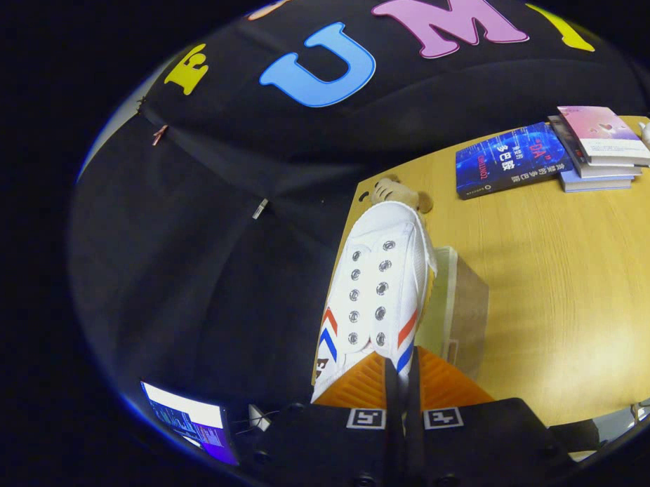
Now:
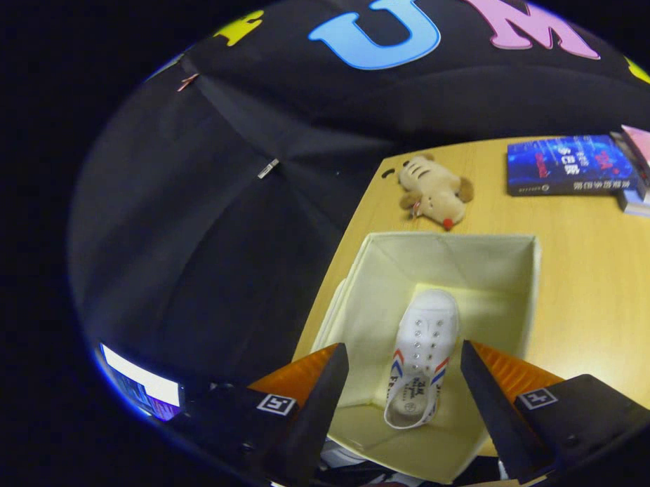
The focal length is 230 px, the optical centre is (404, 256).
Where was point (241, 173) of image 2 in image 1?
[237, 216]
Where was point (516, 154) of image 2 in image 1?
[463, 160]
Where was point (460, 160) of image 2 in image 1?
[420, 174]
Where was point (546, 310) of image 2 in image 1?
[501, 290]
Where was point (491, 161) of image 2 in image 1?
[445, 169]
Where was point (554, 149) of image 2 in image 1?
[494, 148]
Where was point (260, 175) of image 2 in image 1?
[254, 216]
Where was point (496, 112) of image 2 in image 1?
[442, 123]
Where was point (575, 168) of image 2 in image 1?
[511, 163]
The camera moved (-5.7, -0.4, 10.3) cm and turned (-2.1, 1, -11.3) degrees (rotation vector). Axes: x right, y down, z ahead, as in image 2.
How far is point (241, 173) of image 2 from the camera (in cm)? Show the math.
Same point in image 1: (237, 216)
Lens distortion: too large to triangulate
Depth by eye ≈ 66.4 cm
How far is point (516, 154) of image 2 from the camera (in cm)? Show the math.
Same point in image 1: (463, 160)
Lens distortion: too large to triangulate
Depth by eye ≈ 42.1 cm
